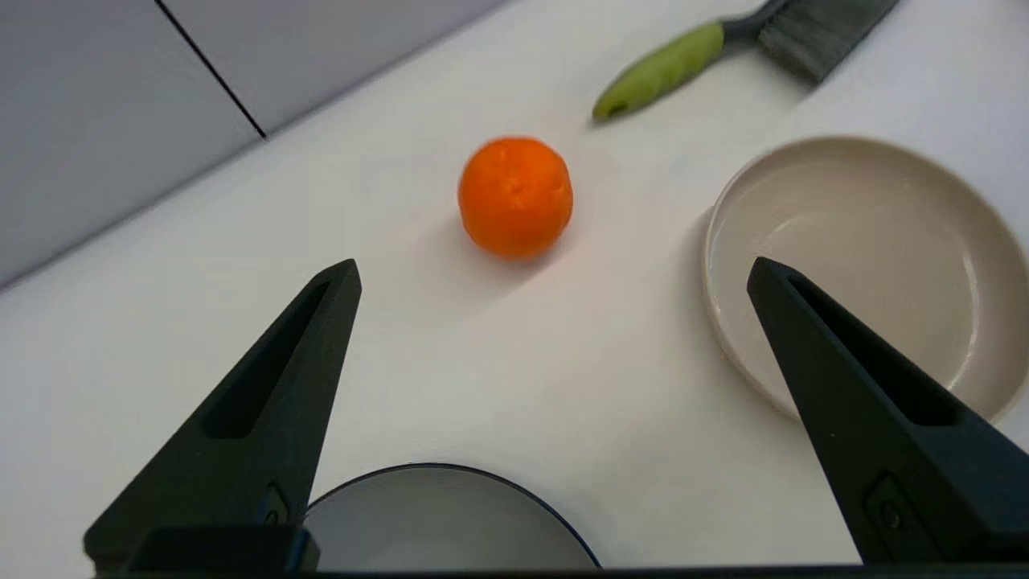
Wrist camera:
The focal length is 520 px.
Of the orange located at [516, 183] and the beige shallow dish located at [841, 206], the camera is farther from the beige shallow dish.
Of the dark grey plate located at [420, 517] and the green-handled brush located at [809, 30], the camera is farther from the green-handled brush.
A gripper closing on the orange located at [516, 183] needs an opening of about 6.9 cm.
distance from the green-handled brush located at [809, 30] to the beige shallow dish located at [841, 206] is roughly 14.6 cm
